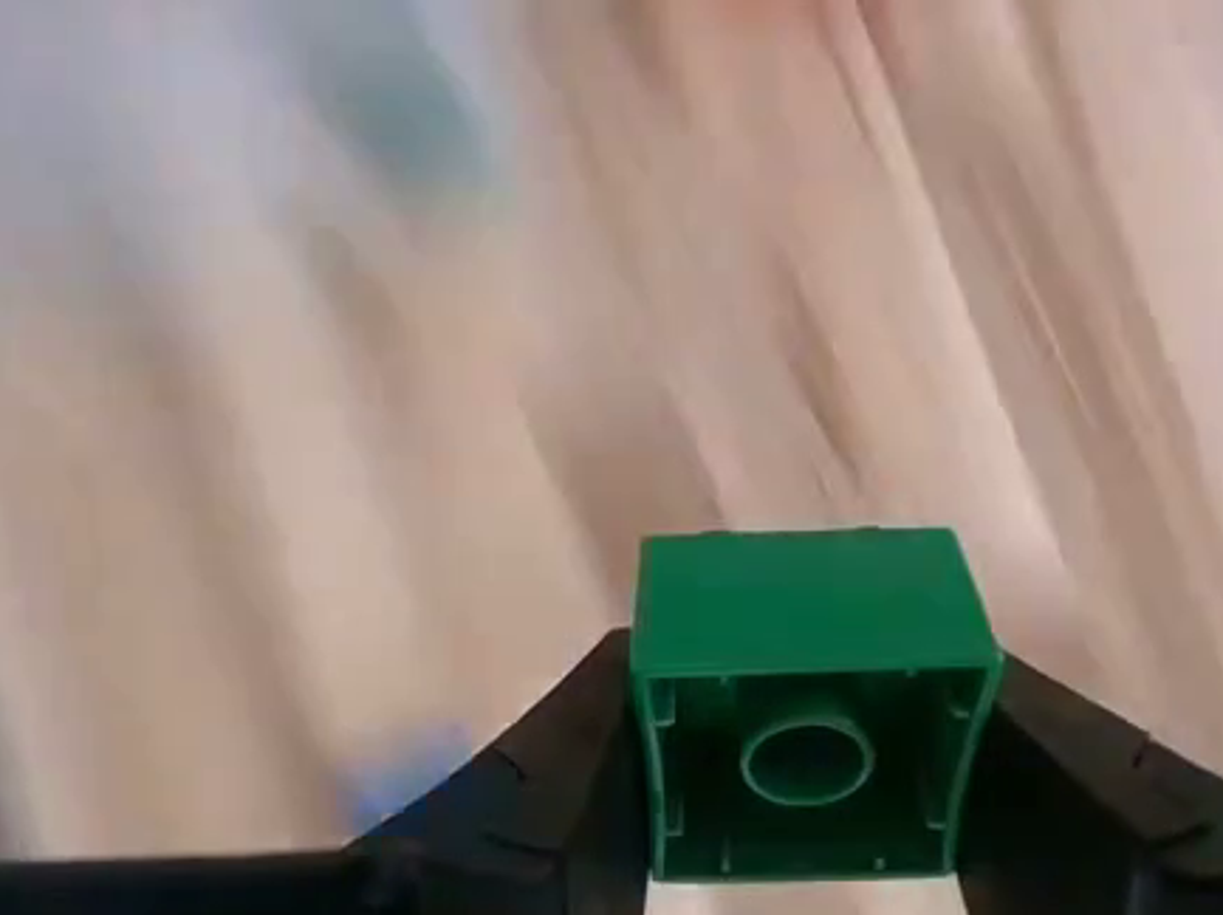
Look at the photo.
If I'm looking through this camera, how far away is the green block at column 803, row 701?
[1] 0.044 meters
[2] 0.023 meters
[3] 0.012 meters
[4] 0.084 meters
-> 4
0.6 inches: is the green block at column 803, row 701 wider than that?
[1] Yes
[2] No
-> 1
